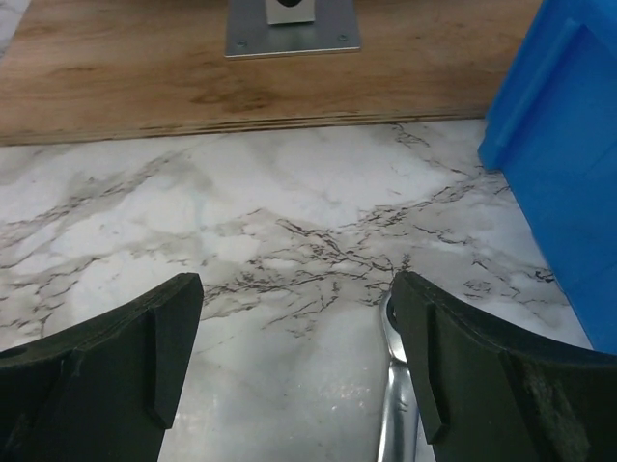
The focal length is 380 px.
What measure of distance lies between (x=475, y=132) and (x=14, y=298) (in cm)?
29.6

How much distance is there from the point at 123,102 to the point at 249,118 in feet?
0.297

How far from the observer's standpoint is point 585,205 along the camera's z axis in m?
0.168

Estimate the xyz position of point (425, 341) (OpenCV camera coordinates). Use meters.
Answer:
(0.034, 0.033, 0.111)

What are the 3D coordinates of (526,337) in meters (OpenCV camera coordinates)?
(0.048, 0.023, 0.082)

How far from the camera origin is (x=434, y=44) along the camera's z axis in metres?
0.277

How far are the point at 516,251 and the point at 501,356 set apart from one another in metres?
0.165

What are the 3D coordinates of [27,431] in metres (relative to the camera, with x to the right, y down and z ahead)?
(-0.045, 0.033, 0.061)

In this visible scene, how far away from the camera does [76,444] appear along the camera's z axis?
0.237 ft

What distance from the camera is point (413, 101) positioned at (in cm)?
25.2

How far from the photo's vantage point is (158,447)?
10.8 cm

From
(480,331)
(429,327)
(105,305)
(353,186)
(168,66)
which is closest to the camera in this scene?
(480,331)

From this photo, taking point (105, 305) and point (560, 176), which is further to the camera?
point (105, 305)

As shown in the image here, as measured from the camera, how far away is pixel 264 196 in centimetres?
23.4

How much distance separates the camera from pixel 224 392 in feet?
0.594

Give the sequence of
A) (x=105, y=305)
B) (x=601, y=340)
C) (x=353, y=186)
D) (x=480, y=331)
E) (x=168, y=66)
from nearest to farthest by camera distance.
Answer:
(x=480, y=331)
(x=601, y=340)
(x=105, y=305)
(x=353, y=186)
(x=168, y=66)

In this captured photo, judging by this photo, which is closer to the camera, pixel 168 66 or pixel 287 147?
pixel 287 147

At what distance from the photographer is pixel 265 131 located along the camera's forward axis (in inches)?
10.18

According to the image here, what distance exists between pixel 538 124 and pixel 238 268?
17.3cm

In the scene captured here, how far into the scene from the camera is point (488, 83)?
25.7cm

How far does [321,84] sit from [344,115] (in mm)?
31

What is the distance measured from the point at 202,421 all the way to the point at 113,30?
0.295 metres

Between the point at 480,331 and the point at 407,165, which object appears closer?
the point at 480,331
